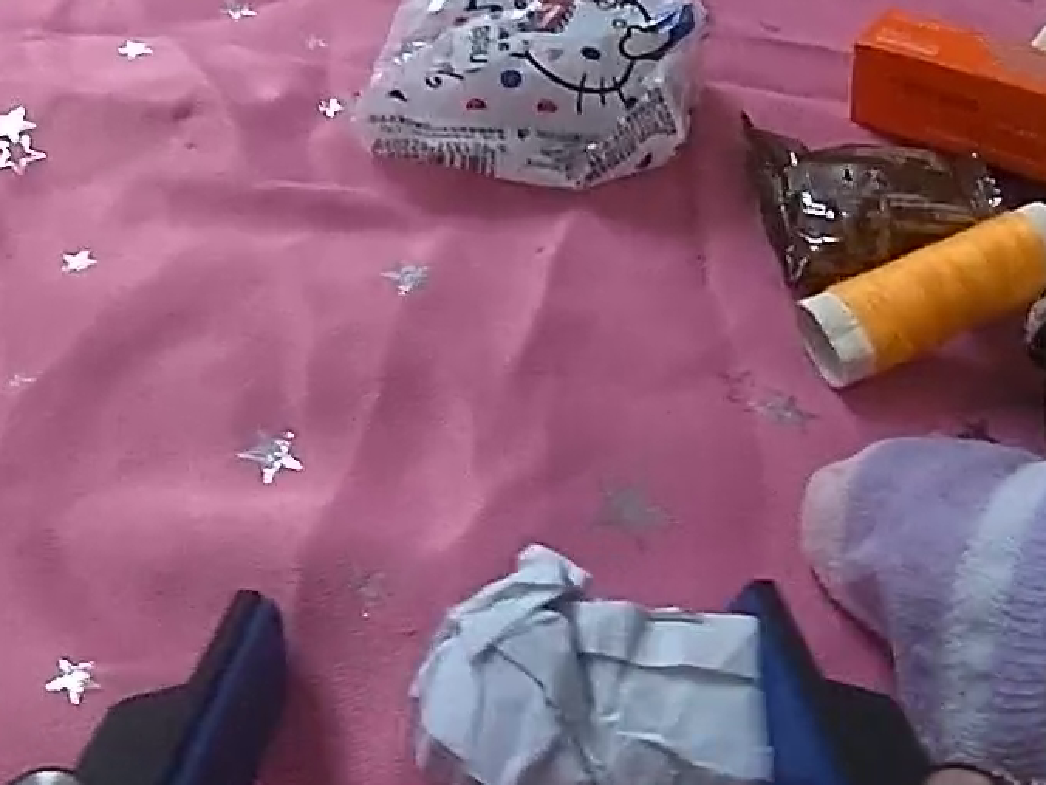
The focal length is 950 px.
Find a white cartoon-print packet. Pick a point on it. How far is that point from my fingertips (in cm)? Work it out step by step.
Where the fingertips would meet: at (496, 623), depth ≈ 13.1 cm
White cartoon-print packet: at (539, 82), depth ≈ 18.4 cm
Forward = object depth - fingertip depth = 18.4 - 13.1 = 5.3 cm
Right of the fingertips ≈ 0.9 cm
Down from the fingertips ≈ -9.3 cm
Distance = sqrt(forward^2 + right^2 + down^2) = sqrt(5.3^2 + 0.9^2 + (-9.3)^2) = 10.7 cm
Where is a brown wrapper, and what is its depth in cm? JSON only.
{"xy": [882, 205], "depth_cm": 17.7}
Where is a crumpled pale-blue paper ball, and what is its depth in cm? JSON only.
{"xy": [585, 723], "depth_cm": 9.9}
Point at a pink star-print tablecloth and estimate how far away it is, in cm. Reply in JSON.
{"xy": [217, 406], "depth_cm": 14.7}
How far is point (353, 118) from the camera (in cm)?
18.0
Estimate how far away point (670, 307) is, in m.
0.17
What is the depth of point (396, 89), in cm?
18.2
